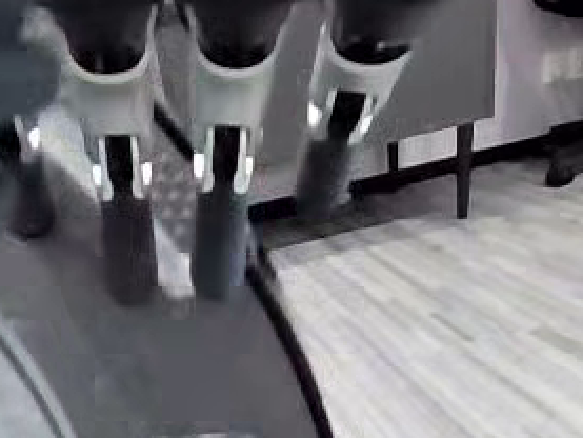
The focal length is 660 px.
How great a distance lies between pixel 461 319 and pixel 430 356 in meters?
0.165

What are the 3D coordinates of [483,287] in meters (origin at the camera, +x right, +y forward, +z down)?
(0.406, 1.466, 0.152)

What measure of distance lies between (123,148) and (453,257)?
159.0 centimetres

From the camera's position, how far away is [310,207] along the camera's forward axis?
6.71 inches

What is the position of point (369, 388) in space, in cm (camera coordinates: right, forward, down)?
(13.4, 110.6, 28.6)

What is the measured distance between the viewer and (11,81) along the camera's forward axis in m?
0.067

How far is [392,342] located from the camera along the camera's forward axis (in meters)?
1.265

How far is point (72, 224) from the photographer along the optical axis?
0.485 feet

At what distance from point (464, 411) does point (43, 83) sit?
103.9 cm

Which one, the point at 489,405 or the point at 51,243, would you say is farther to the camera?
the point at 489,405

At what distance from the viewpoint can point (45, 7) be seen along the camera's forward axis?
0.250 ft

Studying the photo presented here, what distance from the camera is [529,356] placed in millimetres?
1152

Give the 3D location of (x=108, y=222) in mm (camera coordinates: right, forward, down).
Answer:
(-39, 140, 1)

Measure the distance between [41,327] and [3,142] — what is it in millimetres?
43

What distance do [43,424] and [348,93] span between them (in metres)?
0.105

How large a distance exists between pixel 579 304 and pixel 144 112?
52.75 inches

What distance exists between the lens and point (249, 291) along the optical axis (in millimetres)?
156

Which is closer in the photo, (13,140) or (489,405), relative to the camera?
(13,140)

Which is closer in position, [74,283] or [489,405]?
[74,283]

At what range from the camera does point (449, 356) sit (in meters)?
1.183

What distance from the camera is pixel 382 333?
1303 mm
